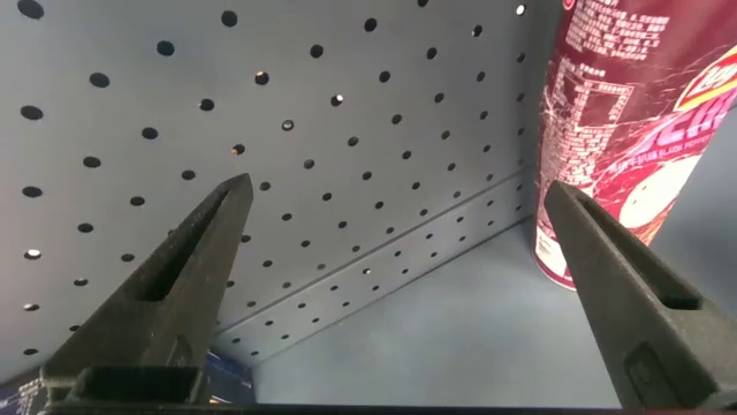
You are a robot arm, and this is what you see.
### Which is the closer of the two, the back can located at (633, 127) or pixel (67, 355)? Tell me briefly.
Of the back can located at (633, 127) and pixel (67, 355), the camera is closer to pixel (67, 355).

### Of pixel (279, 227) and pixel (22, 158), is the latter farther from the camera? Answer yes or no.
no

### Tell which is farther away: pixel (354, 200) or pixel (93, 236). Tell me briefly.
Of pixel (354, 200) and pixel (93, 236), the one with the larger depth is pixel (354, 200).

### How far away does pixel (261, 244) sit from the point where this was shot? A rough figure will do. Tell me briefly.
From the lens, pixel (261, 244) is about 21 cm away.

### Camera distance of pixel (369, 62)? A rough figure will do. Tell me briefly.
The depth of pixel (369, 62) is 17 cm.

